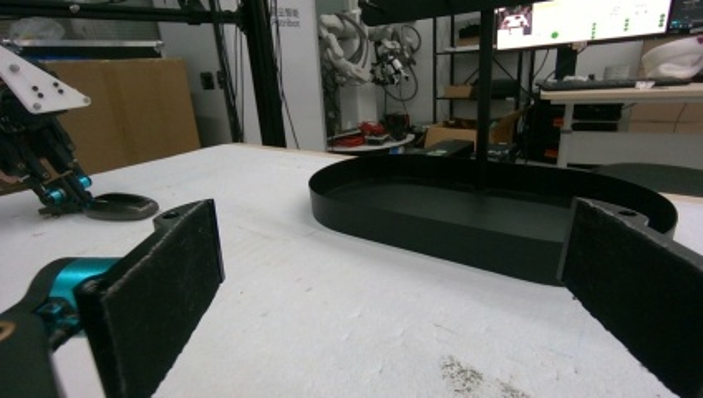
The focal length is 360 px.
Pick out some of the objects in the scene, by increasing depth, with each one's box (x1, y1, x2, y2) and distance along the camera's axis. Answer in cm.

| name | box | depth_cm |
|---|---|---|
| white desk | [0, 146, 671, 398] | 21.4 |
| black oval tray | [308, 154, 678, 285] | 30.5 |
| black keyboard | [536, 78, 691, 91] | 134.2 |
| white desk | [541, 83, 703, 169] | 148.8 |
| cardboard box | [46, 58, 201, 174] | 192.7 |
| cardboard box | [424, 109, 526, 148] | 255.1 |
| cardboard box | [456, 36, 479, 46] | 320.1 |
| cardboard box | [444, 85, 473, 98] | 331.6 |

